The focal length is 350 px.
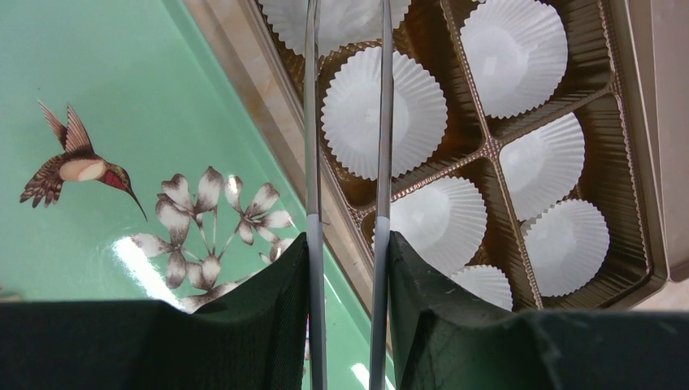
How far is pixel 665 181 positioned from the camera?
0.314 m

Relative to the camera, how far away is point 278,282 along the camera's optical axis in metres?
0.091

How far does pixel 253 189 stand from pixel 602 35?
0.243 metres

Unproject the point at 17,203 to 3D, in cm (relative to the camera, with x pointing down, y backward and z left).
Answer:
(0.5, -20.4, 19.5)

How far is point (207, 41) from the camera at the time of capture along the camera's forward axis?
0.208 meters

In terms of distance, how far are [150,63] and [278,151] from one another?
8.9 cm

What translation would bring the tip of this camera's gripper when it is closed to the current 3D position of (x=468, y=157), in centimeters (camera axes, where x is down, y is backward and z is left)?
(-4.2, -6.4, -7.2)

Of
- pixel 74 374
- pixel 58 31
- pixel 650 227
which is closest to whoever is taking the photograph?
pixel 74 374

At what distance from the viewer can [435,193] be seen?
248 mm

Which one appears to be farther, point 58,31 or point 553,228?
point 553,228

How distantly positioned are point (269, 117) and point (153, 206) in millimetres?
93

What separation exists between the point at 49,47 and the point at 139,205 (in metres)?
0.098

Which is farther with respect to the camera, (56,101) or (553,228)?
(553,228)

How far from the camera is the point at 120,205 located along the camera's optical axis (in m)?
0.216

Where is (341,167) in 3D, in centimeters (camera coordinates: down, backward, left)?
(-1.7, -21.8, 0.5)

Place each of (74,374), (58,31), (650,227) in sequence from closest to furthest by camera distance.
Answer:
1. (74,374)
2. (58,31)
3. (650,227)

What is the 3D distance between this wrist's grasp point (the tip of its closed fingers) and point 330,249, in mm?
102

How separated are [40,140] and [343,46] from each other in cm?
18.4

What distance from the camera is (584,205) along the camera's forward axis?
0.890 ft

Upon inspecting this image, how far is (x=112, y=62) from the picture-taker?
20.0cm

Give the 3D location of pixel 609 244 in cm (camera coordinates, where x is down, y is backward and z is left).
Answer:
(4.1, -28.6, -21.4)

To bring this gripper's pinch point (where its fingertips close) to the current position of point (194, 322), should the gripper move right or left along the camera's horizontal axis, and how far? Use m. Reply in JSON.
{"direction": "left", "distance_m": 0.016}

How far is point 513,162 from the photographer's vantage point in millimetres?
272

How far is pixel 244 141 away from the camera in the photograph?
0.225 m

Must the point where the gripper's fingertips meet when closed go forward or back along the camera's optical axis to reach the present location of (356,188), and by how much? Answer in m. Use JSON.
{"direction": "forward", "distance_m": 0.068}

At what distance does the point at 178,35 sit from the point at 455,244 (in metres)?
0.228

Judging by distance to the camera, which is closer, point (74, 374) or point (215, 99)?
point (74, 374)
